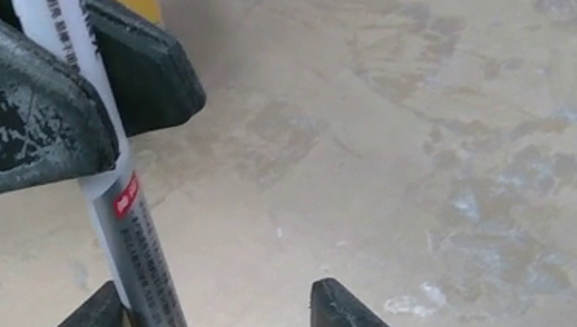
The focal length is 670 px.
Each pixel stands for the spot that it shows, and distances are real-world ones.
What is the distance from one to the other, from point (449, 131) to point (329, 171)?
0.097 metres

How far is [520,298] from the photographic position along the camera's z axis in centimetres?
43.1

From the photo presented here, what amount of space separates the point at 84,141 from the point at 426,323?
1.251 feet

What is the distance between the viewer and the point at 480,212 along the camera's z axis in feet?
1.569

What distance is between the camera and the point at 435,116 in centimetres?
54.2

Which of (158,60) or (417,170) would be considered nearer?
(158,60)

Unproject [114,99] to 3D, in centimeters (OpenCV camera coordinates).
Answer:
(-2.7, -1.0, 10.3)

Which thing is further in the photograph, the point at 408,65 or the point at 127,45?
the point at 408,65

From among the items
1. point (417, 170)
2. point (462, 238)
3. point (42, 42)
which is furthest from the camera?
point (417, 170)

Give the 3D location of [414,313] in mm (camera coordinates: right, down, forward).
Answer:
(83, 100, 445)

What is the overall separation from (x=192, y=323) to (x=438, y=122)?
0.808 ft

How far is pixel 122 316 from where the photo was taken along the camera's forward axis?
12.1 centimetres

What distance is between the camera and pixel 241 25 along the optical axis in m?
0.690

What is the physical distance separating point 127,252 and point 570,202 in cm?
40.9

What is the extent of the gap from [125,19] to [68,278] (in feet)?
1.628

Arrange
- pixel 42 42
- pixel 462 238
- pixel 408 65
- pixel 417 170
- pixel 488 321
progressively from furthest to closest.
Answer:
1. pixel 408 65
2. pixel 417 170
3. pixel 462 238
4. pixel 488 321
5. pixel 42 42

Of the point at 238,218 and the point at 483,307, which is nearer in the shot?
the point at 483,307

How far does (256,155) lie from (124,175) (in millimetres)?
469

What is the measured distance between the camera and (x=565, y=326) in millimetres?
412

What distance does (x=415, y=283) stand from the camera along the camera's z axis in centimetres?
45.9

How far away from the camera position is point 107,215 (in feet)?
0.360

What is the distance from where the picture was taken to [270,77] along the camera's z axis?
2.061 ft

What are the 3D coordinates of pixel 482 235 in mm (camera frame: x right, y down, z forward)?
(131, 50, 466)
